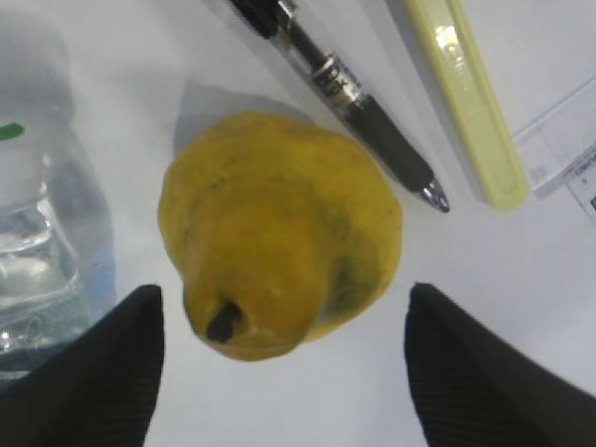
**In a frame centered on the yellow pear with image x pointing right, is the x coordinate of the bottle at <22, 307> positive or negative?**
negative

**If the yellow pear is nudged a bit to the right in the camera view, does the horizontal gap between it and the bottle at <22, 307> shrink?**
no

